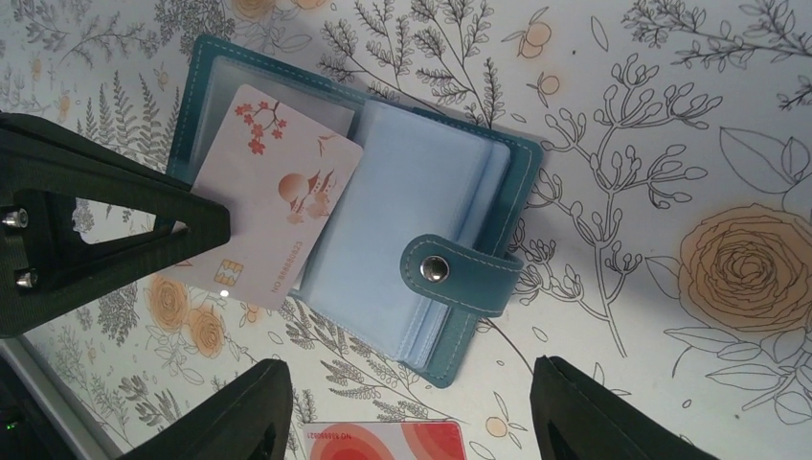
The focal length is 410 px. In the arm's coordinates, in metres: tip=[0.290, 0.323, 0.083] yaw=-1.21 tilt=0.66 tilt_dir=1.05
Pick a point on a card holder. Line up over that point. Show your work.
Card holder: at (475, 291)
Going straight down, the gripper lands at: (503, 327)
Gap right in the image ≈ -0.001 m
Gap up in the image ≈ 0.017 m
Image right, in the arm's axes = (cos(yaw), sin(yaw)) = (cos(-1.21), sin(-1.21)) = (0.353, -0.936)
Image up, in the arm's axes = (-sin(yaw), cos(yaw)) = (0.936, 0.353)
Move = gap right × image right + gap up × image up = -0.001 × (0.353, -0.936) + 0.017 × (0.936, 0.353) = (0.016, 0.007) m
Target = tip + move = (0.290, 0.323) + (0.016, 0.007) = (0.306, 0.330) m
Length of the move = √(0.016² + 0.007²) = 0.017 m
Lined up before the move (within 0.02 m)? 0.017 < 0.02, so yes
